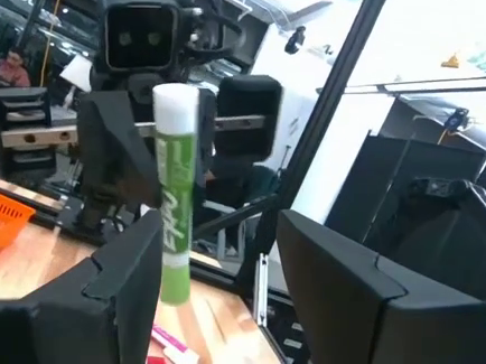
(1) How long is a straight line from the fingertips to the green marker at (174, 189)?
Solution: Looks like 54 mm.
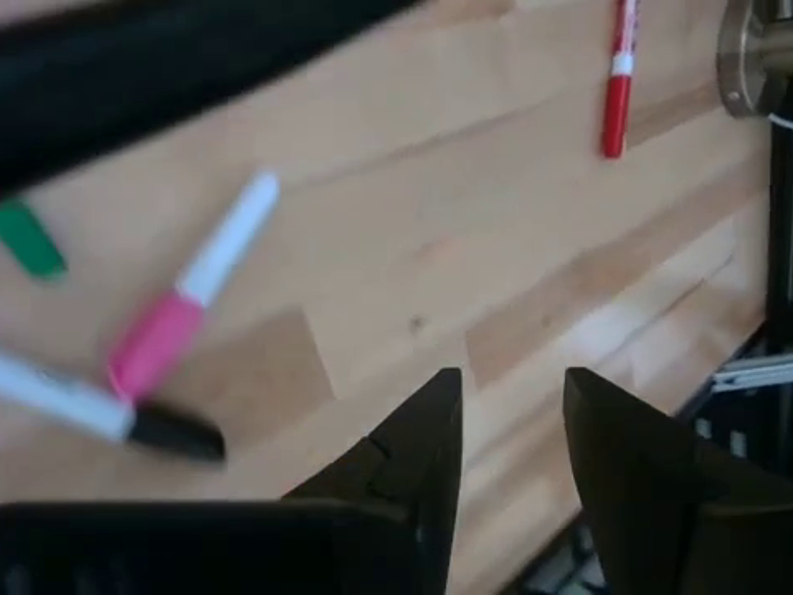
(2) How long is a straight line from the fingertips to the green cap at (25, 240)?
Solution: Looks like 146 mm.
